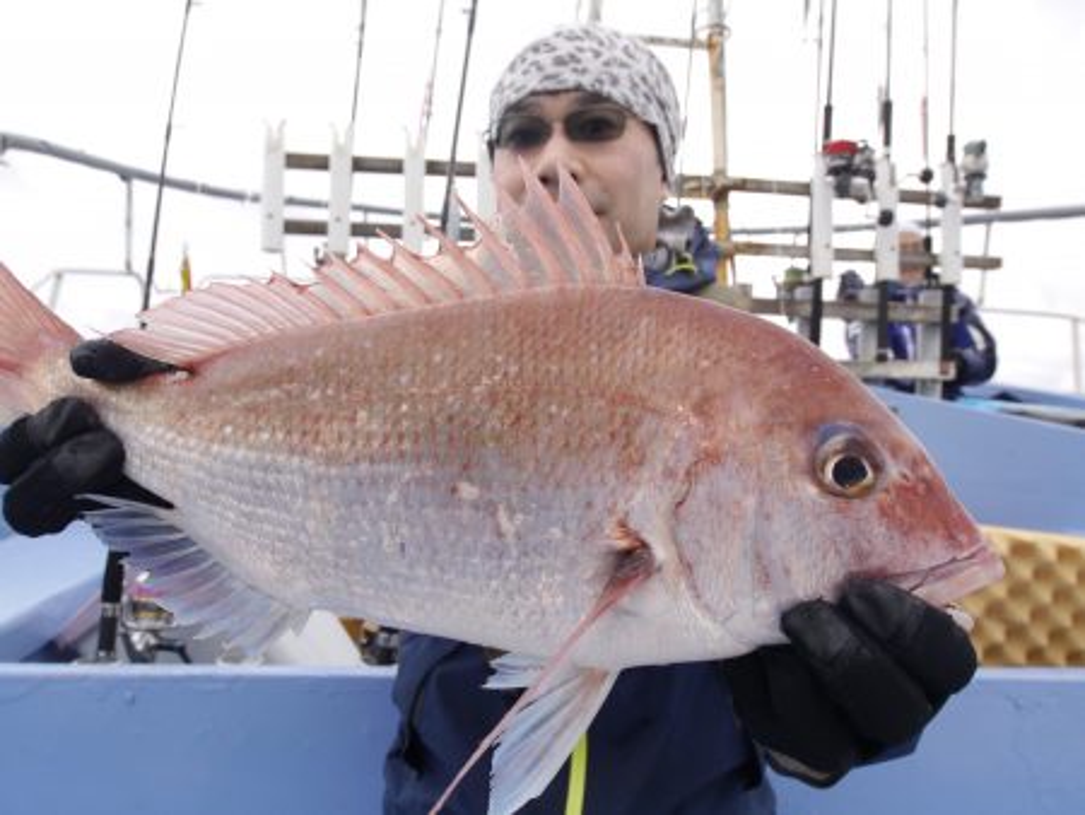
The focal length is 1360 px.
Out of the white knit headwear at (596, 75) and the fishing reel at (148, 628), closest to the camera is the white knit headwear.
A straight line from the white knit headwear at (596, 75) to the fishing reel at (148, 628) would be 0.8 m long.
